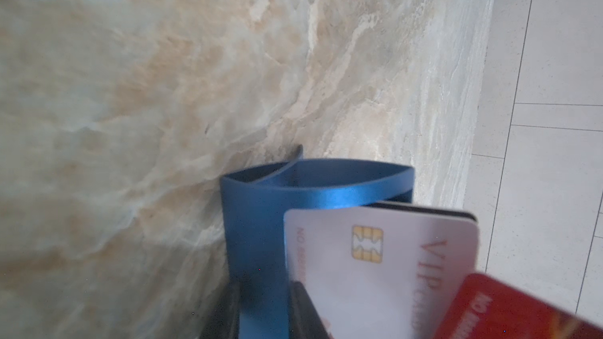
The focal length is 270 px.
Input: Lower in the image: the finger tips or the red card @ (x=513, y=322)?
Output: The red card @ (x=513, y=322)
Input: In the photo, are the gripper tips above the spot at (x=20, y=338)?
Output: Yes
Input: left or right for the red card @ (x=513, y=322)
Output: Right
